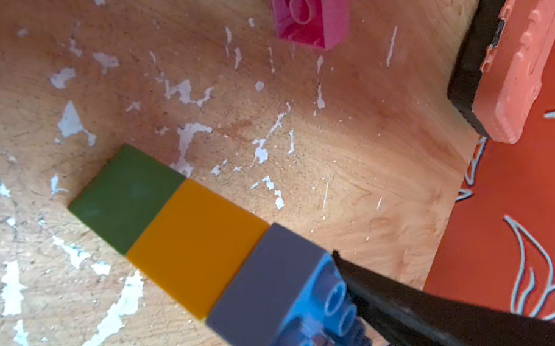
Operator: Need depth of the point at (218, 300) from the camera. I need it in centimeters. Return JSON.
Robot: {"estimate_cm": 11.6}
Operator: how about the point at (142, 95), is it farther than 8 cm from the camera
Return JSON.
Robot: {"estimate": true}
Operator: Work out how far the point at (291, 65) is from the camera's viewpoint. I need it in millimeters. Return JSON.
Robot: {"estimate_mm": 223}
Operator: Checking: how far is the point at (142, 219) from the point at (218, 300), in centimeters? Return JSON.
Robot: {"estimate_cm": 3.9}
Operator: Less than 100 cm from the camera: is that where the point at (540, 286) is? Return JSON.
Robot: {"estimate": true}
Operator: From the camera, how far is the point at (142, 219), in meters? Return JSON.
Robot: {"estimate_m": 0.136}
